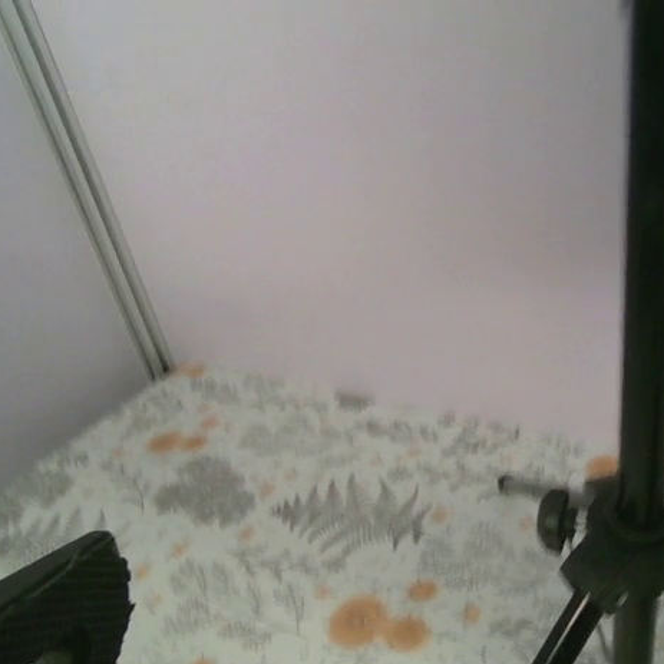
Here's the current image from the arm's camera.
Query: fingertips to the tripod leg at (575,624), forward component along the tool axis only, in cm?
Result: 9.8 cm
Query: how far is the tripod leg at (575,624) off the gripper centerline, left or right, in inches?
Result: Right 2.1 in
